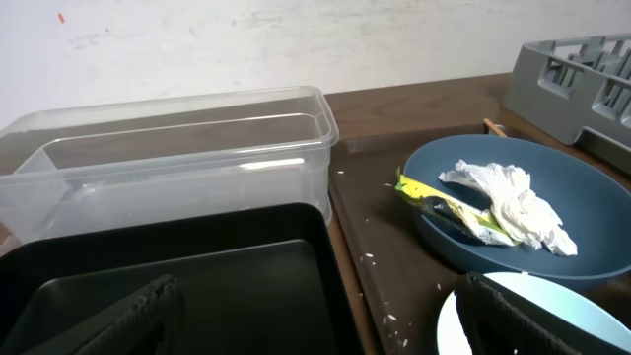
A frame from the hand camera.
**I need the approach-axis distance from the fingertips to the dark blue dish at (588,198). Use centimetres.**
20.2 cm more.

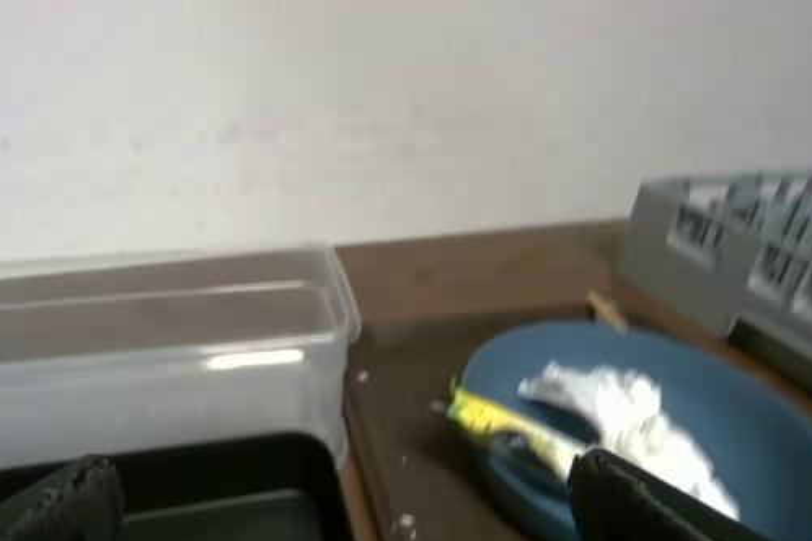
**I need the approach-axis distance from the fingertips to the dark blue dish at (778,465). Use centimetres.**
16.0 cm more.

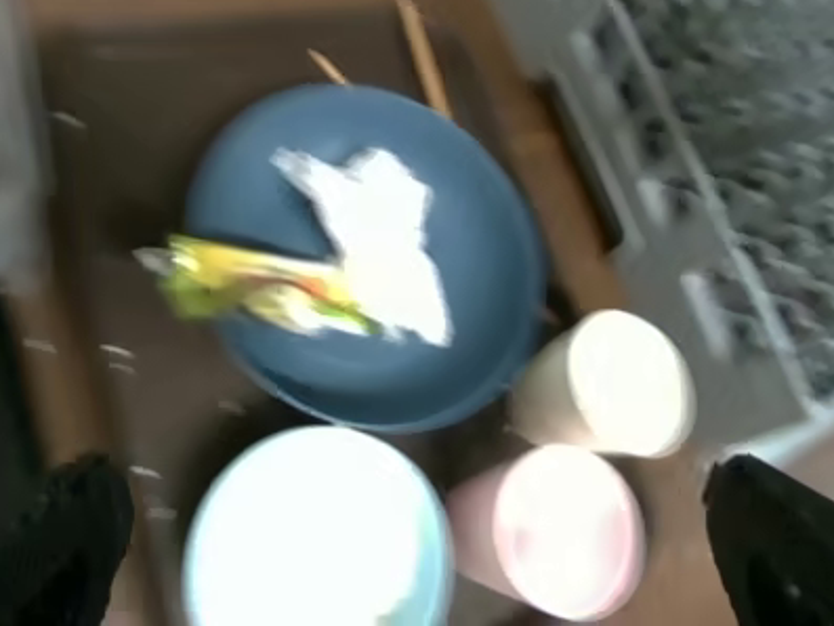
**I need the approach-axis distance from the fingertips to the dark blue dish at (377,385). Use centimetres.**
24.3 cm more.

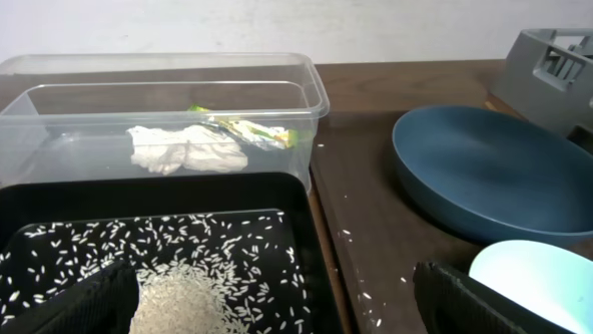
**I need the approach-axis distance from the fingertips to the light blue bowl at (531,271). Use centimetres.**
10.6 cm more.

